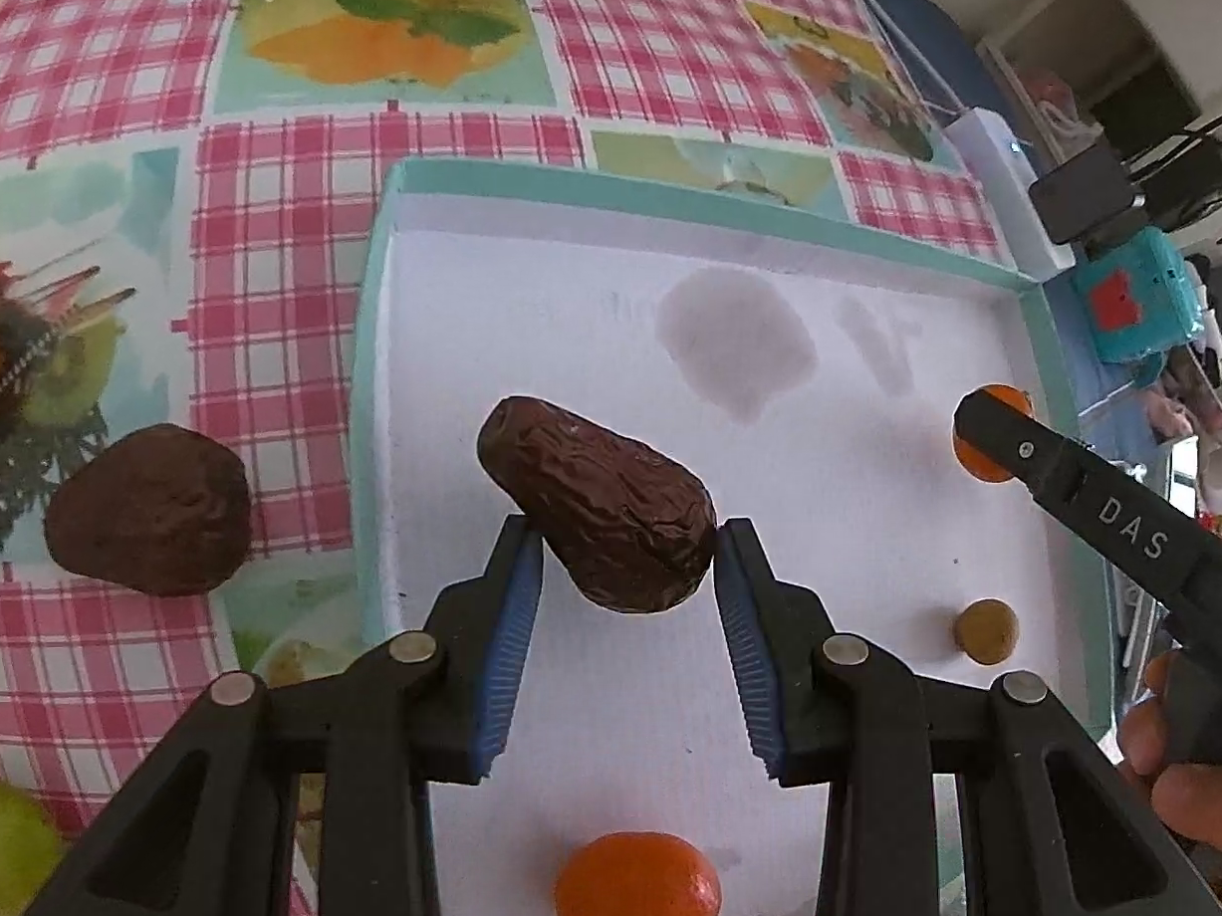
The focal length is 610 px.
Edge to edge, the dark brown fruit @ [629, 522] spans 0.03 m.
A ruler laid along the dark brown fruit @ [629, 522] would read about 0.05 m.
